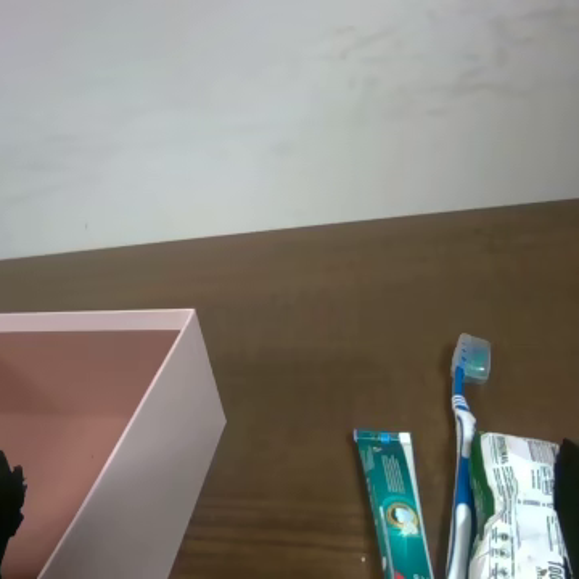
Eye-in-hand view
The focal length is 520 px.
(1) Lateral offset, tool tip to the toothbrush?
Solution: right by 13.7 centimeters
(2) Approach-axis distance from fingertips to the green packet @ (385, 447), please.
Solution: ~16.5 centimeters
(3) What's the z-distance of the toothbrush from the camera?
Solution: ~34.9 centimeters
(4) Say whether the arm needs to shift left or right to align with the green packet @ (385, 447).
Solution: right
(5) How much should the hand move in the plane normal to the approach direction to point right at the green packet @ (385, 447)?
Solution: right by 6.9 centimeters and down by 13.9 centimeters
